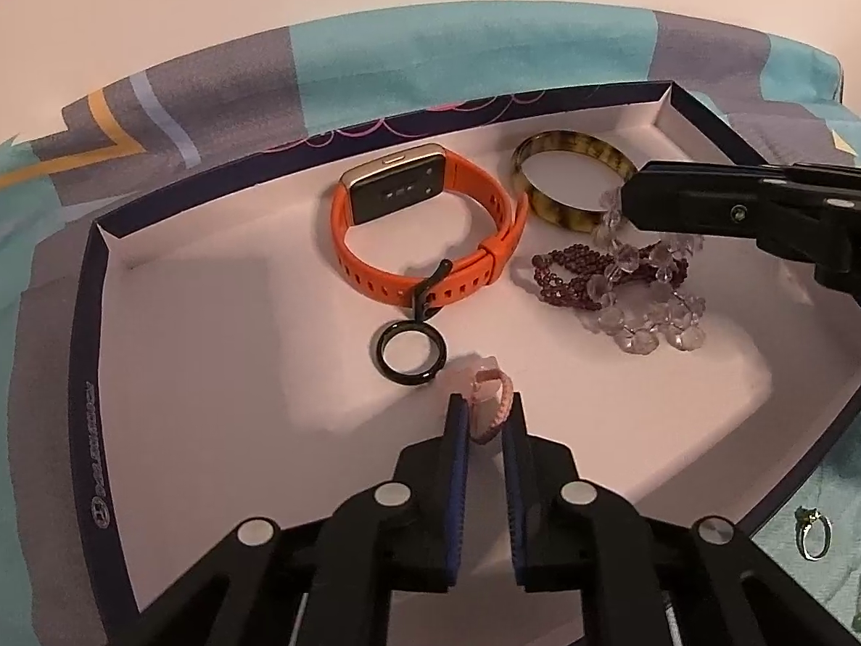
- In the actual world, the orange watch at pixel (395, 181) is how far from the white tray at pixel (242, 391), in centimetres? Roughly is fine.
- 9 centimeters
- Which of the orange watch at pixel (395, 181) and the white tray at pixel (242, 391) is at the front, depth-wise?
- the white tray
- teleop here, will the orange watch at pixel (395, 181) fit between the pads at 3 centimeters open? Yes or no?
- no
